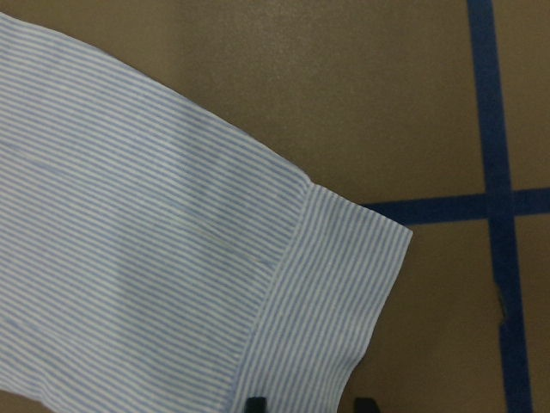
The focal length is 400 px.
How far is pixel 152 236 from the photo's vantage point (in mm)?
160

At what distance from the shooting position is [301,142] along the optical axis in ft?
0.525

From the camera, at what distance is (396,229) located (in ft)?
0.505

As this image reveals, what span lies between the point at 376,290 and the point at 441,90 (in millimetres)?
83

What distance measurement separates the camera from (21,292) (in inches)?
6.34

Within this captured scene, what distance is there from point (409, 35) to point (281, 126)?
0.206ft

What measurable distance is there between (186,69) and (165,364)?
11.7cm

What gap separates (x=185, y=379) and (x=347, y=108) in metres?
0.122

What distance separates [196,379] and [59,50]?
146 millimetres

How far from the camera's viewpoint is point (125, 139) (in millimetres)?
164

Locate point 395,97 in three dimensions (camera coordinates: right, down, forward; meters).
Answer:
(0.048, -0.043, 0.159)

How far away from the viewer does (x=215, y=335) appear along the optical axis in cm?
15.4

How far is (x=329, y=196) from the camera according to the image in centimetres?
15.7

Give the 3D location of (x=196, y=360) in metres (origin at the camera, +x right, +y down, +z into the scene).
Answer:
(-0.030, 0.059, 0.152)

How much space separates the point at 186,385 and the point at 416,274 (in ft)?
0.321

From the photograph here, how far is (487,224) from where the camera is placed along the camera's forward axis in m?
0.155

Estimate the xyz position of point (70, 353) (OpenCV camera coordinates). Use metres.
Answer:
(-0.081, 0.058, 0.156)

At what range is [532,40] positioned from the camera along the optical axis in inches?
6.18
